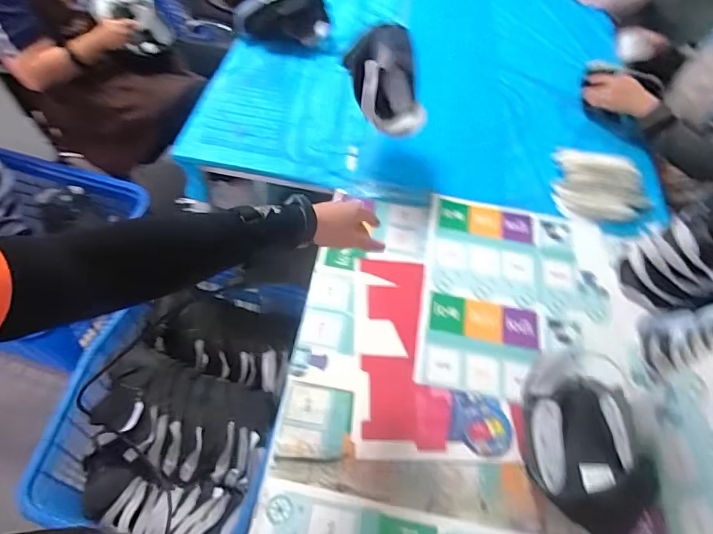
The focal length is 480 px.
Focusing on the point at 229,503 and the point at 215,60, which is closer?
the point at 229,503

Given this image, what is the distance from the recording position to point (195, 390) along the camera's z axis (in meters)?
1.33

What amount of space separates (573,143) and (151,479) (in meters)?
1.41

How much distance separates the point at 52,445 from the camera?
45.21 inches

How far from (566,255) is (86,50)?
4.797 ft

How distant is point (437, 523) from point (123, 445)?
36.07 inches

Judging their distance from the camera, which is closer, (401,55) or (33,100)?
(401,55)

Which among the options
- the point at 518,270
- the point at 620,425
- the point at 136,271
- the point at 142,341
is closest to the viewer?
the point at 136,271

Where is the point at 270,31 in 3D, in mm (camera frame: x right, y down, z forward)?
(-259, -712, 1439)

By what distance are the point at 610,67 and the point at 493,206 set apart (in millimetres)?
610

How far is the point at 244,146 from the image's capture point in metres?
1.22

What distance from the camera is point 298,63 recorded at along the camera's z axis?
142.0 cm

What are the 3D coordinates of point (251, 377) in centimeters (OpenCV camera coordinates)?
(-30.1, 31.5, 138.3)

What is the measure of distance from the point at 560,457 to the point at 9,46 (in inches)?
66.66

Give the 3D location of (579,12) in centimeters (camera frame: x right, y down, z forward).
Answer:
(80.5, -92.1, 175.2)

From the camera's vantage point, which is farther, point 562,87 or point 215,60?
point 215,60

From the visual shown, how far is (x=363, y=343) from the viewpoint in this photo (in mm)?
919

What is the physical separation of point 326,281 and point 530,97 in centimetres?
87.7

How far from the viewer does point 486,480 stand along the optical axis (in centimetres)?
79.3

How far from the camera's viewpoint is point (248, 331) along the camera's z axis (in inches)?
56.02

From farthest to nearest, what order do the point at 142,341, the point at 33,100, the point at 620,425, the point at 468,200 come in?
the point at 33,100, the point at 142,341, the point at 468,200, the point at 620,425

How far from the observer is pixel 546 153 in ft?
4.12

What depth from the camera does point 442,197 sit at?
1.14 metres
